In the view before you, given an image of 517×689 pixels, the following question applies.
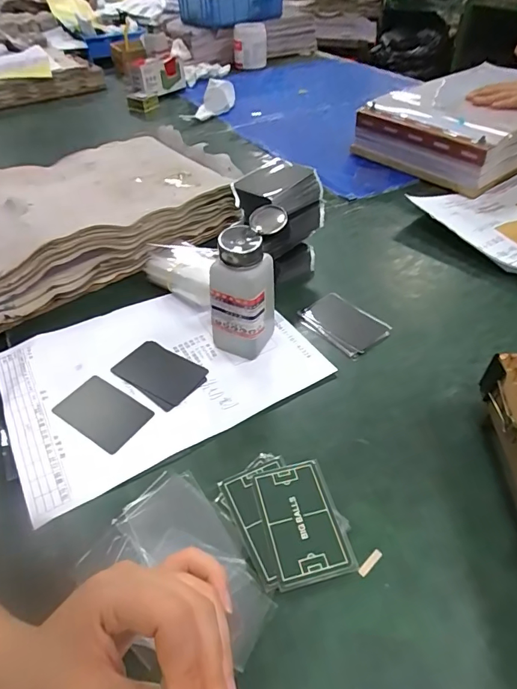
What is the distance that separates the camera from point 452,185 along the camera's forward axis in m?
0.70

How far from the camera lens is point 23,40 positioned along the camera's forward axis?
1312 mm

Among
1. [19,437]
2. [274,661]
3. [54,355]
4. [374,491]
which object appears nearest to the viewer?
[274,661]

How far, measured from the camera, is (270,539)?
31.3cm

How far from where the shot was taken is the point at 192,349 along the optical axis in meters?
0.46

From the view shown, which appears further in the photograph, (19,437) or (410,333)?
(410,333)

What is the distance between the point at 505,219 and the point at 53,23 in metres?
1.63

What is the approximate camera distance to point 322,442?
1.231 ft

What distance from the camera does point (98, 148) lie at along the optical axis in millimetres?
699

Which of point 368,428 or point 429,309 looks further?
point 429,309

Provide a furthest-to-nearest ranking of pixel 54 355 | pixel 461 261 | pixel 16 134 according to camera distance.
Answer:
1. pixel 16 134
2. pixel 461 261
3. pixel 54 355

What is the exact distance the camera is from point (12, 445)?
14.85 inches

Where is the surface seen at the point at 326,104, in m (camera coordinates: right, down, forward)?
(0.174, -0.610, 1.082)

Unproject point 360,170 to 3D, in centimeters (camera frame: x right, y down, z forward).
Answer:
(18.7, -31.9, 77.9)

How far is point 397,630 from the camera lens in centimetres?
27.7

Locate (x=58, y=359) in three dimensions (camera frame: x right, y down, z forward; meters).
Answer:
(-0.209, 0.016, 0.444)

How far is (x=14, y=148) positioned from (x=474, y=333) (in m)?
1.09

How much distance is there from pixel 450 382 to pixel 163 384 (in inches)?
11.27

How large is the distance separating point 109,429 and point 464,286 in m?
0.44

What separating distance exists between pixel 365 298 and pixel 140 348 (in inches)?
10.78

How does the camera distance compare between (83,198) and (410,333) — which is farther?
(83,198)

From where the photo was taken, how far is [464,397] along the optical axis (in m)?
0.41

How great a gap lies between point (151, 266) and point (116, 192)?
157 millimetres
